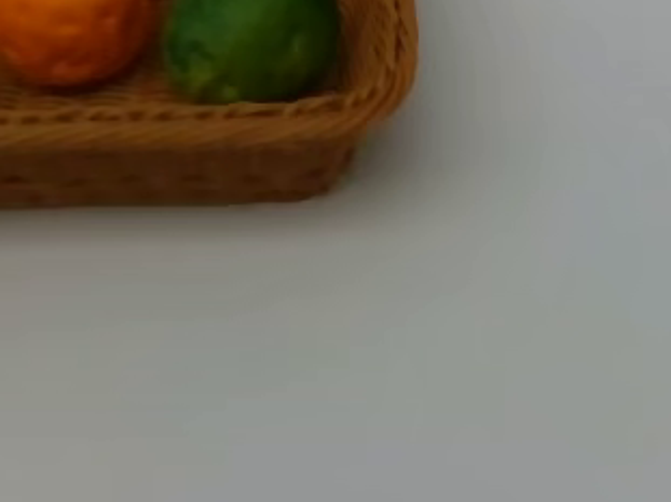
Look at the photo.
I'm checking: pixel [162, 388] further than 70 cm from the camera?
no

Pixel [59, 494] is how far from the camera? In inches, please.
17.7 in.

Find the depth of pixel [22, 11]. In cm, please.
Roughly 55.4 cm from the viewpoint.

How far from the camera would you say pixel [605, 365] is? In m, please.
Estimated at 0.473 m.

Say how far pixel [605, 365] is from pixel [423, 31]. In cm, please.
Approximately 21.2 cm.

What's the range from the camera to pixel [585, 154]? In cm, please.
Approximately 55.2 cm.

